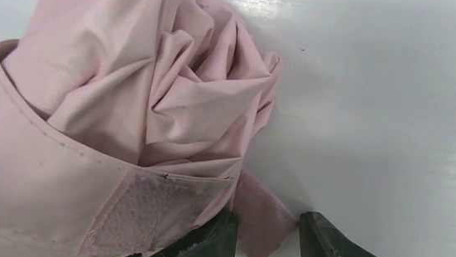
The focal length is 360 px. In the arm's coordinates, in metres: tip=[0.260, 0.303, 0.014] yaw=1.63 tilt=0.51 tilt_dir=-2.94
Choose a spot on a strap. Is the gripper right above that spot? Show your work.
Strap: pixel (32, 176)
Going straight down, the gripper lands at: (267, 217)
Offset right in the picture ≈ -0.046 m
Offset up in the picture ≈ 0.042 m
Picture right, in the arm's axes = (cos(yaw), sin(yaw)) = (cos(1.63), sin(1.63)) = (-0.059, 0.998)
Picture up, in the arm's axes = (-sin(yaw), cos(yaw)) = (-0.998, -0.059)
Move = offset right · picture right + offset up · picture up = -0.046 · (-0.059, 0.998) + 0.042 · (-0.998, -0.059) = (-0.039, -0.048) m
Goal = tip + move = (0.260, 0.303) + (-0.039, -0.048) = (0.221, 0.255) m
Length of the move = √((-0.039)² + (-0.048)²) = 0.062 m
Lined up (within 0.02 m)? 0.062 ≥ 0.02, so no
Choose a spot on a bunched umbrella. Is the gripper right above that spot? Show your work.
Bunched umbrella: pixel (148, 85)
Going straight down, the gripper lands at: (267, 217)
Offset right in the picture ≈ -0.020 m
Offset up in the picture ≈ 0.060 m
Picture right, in the arm's axes = (cos(yaw), sin(yaw)) = (cos(1.63), sin(1.63)) = (-0.059, 0.998)
Picture up, in the arm's axes = (-sin(yaw), cos(yaw)) = (-0.998, -0.059)
Move = offset right · picture right + offset up · picture up = -0.020 · (-0.059, 0.998) + 0.060 · (-0.998, -0.059) = (-0.059, -0.024) m
Goal = tip + move = (0.260, 0.303) + (-0.059, -0.024) = (0.201, 0.279) m
Length of the move = √((-0.059)² + (-0.024)²) = 0.064 m
Lined up (within 0.02 m)? 0.064 ≥ 0.02, so no
